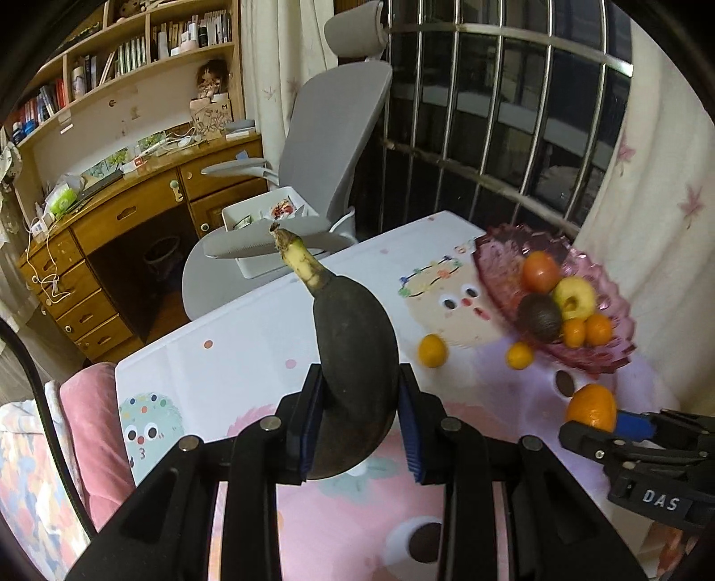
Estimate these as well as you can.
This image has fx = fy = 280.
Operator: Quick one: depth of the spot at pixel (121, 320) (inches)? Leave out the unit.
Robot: 35.5
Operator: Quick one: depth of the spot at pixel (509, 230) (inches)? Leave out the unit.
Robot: 14.9
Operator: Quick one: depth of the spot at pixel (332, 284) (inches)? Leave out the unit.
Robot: 4.6
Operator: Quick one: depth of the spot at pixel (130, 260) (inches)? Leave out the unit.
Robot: 43.6
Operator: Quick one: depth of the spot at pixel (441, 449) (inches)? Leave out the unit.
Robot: 2.7
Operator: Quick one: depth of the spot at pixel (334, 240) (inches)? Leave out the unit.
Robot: 21.7
